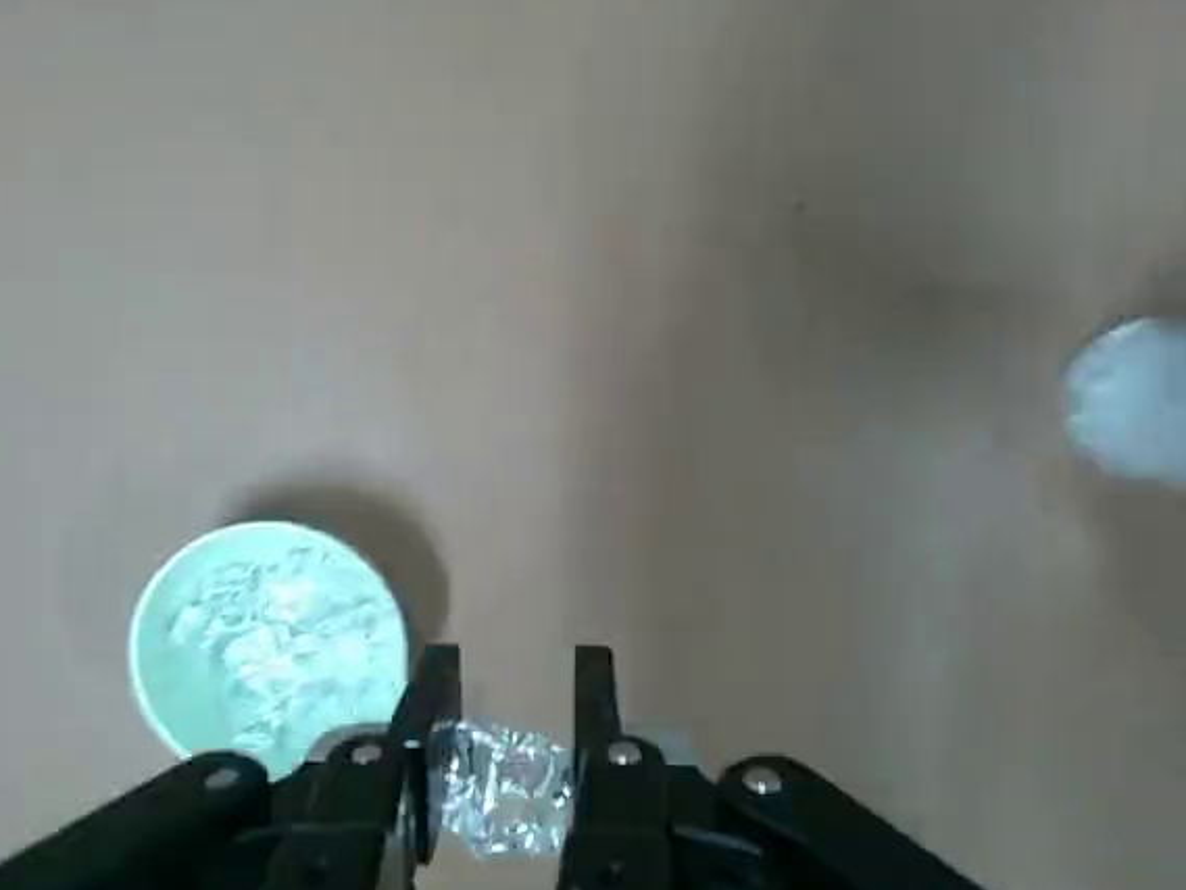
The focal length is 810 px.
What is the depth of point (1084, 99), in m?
0.449
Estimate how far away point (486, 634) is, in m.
0.456
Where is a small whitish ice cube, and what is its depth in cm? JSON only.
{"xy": [499, 784], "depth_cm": 16.4}
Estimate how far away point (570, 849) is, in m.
0.082
